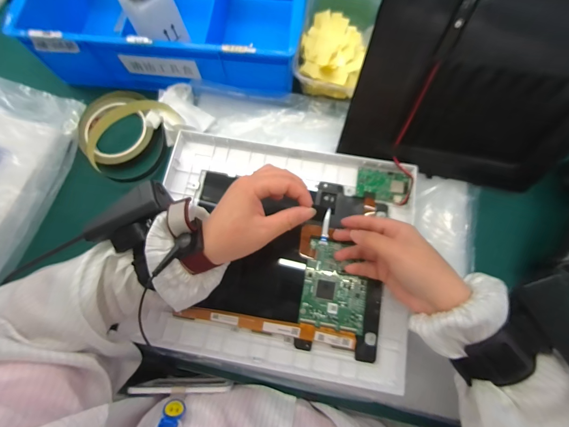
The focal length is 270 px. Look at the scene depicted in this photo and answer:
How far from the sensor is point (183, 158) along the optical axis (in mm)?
353

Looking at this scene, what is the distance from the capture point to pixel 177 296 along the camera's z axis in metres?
0.227

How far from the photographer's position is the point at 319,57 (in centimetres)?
36.5

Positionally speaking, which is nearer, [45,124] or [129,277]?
[129,277]

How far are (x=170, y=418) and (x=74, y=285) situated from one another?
0.139 metres

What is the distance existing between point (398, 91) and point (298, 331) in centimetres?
26.9

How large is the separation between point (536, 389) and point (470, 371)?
40mm

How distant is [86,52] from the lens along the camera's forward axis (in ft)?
1.103

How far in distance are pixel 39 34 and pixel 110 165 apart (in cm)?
16.1

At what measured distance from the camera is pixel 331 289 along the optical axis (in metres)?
0.303

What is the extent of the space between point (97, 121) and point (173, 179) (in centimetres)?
13.5

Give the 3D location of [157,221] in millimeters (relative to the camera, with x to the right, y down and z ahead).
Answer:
(-101, 6, 215)

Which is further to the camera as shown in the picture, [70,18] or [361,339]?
[70,18]

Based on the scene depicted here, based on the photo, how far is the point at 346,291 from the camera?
0.302 metres

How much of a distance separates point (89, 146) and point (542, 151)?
0.540m

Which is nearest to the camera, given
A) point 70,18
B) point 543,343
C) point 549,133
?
point 543,343

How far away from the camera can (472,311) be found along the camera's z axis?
20.2 cm

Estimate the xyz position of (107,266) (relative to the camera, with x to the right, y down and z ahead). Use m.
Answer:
(-0.147, 0.045, 0.225)

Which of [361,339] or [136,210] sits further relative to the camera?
[361,339]

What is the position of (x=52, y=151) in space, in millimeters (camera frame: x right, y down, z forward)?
(-271, -73, 316)

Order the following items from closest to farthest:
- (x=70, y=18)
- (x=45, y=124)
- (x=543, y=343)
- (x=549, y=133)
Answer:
(x=543, y=343) → (x=549, y=133) → (x=45, y=124) → (x=70, y=18)

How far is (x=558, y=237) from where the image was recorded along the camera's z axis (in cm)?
31.2

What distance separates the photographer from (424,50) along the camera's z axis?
0.236 m
